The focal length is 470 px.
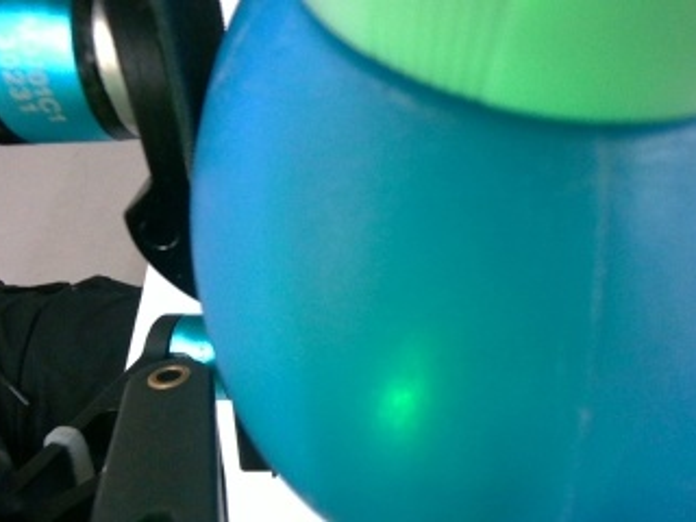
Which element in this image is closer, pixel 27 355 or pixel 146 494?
pixel 146 494

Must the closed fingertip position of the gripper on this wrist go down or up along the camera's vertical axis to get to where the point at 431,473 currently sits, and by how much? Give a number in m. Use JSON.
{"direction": "down", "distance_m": 0.019}

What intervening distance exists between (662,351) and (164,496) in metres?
0.061

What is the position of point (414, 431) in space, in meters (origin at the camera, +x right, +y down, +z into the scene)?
(0.008, 0.020, 0.056)

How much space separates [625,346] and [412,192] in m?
0.030

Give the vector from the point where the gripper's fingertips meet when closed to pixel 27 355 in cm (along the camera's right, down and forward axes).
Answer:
(-27.5, 7.1, 28.2)

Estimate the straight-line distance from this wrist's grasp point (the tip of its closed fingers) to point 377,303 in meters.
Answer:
0.058

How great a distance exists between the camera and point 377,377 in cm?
5.6

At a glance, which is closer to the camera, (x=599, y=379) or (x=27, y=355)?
(x=599, y=379)

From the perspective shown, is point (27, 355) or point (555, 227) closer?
point (555, 227)

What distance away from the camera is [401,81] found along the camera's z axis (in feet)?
0.171

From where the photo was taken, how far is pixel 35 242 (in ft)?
3.385

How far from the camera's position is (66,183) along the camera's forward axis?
111.1cm

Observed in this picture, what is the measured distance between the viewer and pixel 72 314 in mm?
420

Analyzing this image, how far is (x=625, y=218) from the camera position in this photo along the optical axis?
50 millimetres

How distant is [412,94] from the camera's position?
0.052 metres

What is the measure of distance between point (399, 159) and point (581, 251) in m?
0.022

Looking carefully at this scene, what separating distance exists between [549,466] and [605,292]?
0.071ft

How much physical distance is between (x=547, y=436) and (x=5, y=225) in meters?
1.277

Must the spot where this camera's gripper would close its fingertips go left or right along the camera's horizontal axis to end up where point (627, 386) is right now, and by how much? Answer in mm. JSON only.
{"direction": "right", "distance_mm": 20}

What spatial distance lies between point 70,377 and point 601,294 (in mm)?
421

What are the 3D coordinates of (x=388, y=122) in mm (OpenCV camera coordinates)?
(5, -15, 53)

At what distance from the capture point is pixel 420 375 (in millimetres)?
55

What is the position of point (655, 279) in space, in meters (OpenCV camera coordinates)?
(0.034, 0.002, 0.051)

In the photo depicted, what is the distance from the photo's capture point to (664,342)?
0.171 ft
